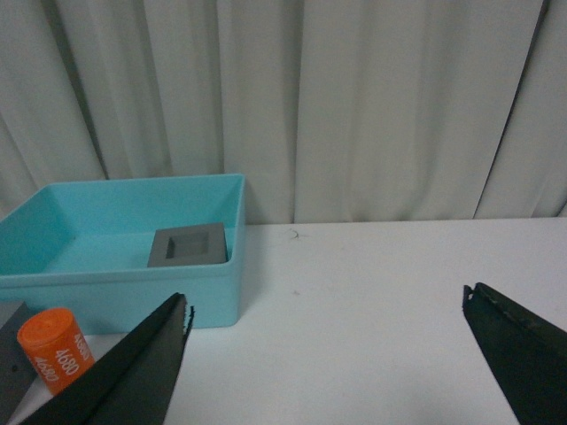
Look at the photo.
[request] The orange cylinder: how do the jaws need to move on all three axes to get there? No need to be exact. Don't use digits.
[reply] twenty-two centimetres left, nineteen centimetres down, fourteen centimetres forward
